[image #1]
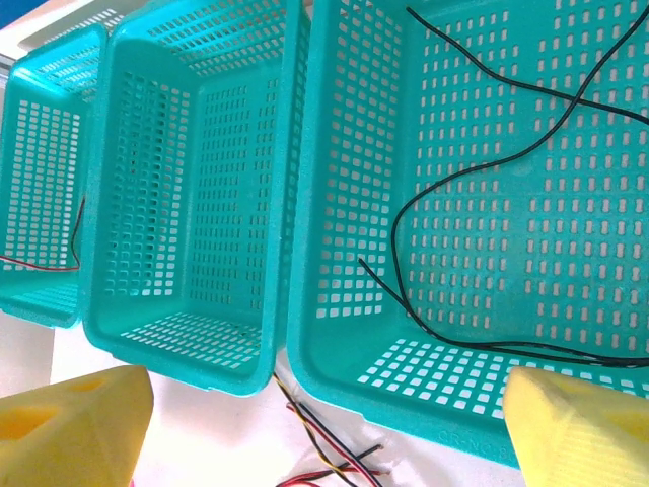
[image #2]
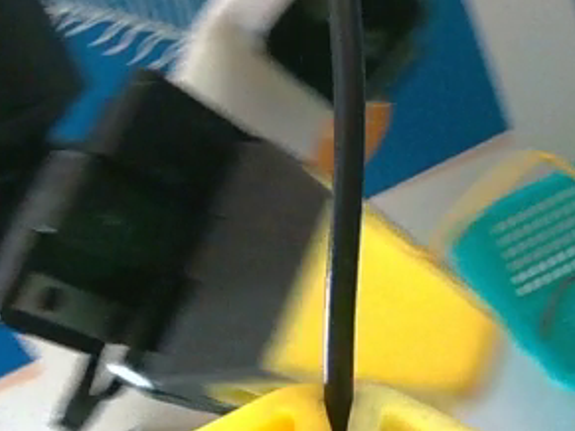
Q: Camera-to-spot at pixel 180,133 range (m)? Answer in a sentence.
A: It's about 0.183 m away.
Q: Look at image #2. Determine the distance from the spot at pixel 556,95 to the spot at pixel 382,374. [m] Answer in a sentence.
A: I'd say 0.714 m.
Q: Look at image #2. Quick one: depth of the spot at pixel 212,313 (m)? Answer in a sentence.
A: The depth is 0.169 m.
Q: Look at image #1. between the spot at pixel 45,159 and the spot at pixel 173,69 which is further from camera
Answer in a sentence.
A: The spot at pixel 45,159 lies farther out.
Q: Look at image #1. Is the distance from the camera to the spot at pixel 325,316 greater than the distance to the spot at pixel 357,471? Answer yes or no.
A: No.
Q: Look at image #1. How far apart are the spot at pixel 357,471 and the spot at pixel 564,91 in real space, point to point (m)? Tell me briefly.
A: Around 0.353 m, point to point.
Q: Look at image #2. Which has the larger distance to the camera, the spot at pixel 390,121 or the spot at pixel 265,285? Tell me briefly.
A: The spot at pixel 390,121, I'd say.
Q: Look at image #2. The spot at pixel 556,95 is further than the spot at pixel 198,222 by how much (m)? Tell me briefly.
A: 0.601 m behind.
